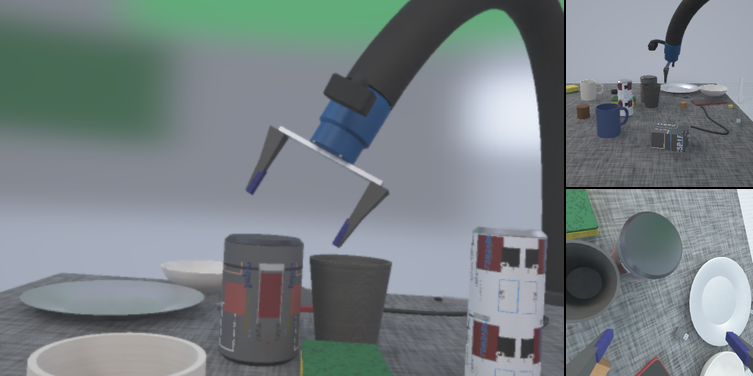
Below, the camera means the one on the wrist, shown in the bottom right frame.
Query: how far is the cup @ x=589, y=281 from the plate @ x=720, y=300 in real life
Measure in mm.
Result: 294 millimetres
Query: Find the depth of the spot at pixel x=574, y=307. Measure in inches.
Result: 6.2 inches
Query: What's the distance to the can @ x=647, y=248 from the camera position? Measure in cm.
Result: 13.6 centimetres
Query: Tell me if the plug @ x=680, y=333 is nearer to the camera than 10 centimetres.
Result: no
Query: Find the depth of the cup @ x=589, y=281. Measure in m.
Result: 0.206 metres
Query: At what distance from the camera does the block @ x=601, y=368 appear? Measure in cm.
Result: 19.3 centimetres
